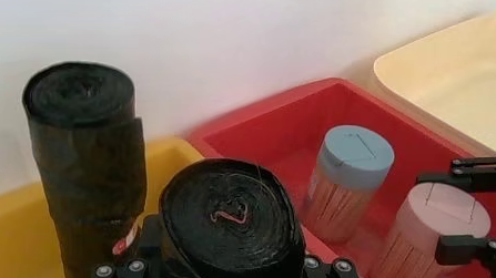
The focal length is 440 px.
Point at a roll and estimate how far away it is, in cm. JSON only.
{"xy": [80, 105], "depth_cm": 17.1}
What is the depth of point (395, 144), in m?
0.371
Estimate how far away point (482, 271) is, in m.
0.331
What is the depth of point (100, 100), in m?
0.175
